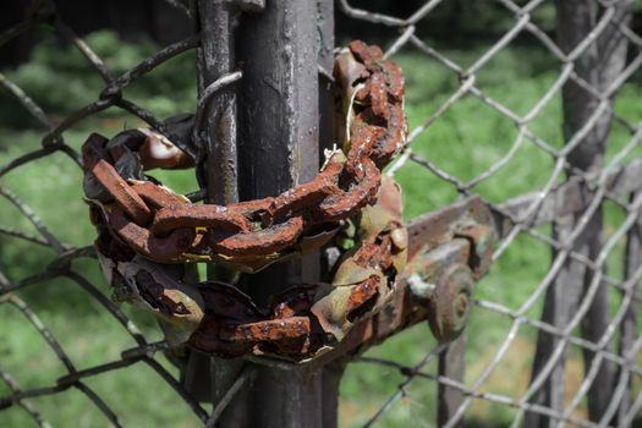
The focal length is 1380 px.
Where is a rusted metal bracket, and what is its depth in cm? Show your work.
Position in the image: (428, 281)
Endpoints: (281, 367), (492, 218)
Size in pixels = sqrt((492 - 281)^2 + (367 - 218)^2) = 258 px
Actual size ≈ 16.9 cm
Distance = focal length * actual size / size in pixels = 1380 * 16.9 / 258 = 90.4 cm
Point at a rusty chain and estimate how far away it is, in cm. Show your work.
Position in the image: (258, 226)
Endpoints: (107, 273), (395, 185)
Size in pixels = sqrt((395 - 107)^2 + (273 - 185)^2) = 301 px
Actual size ≈ 15.8 cm
Distance = focal length * actual size / size in pixels = 1380 * 15.8 / 301 = 72.4 cm
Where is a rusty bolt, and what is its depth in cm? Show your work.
Position in the image: (451, 303)
Endpoints: (440, 341), (462, 264)
Size in pixels = sqrt((462 - 440)^2 + (341 - 264)^2) = 80 px
Actual size ≈ 5.2 cm
Distance = focal length * actual size / size in pixels = 1380 * 5.2 / 80 = 89.7 cm
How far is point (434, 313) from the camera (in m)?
0.877
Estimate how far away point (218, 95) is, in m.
0.733
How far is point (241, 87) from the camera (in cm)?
74.5
